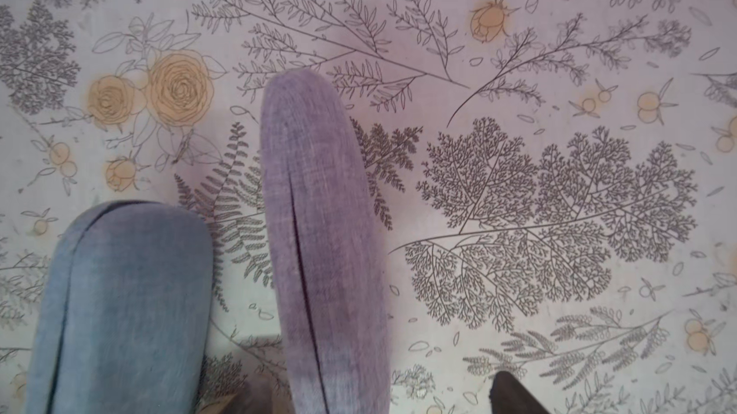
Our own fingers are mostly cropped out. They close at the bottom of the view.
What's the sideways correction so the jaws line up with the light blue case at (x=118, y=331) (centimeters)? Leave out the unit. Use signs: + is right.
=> -10.0
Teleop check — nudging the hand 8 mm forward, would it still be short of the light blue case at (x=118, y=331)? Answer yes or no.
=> yes
